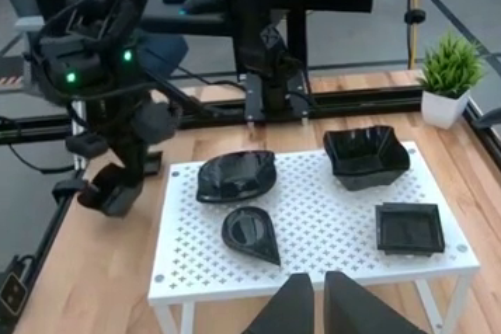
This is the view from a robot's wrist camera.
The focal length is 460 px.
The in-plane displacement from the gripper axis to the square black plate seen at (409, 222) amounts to 12.1 centimetres to the right and 11.4 centimetres down.
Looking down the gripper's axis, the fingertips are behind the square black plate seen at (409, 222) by 33.1 centimetres.
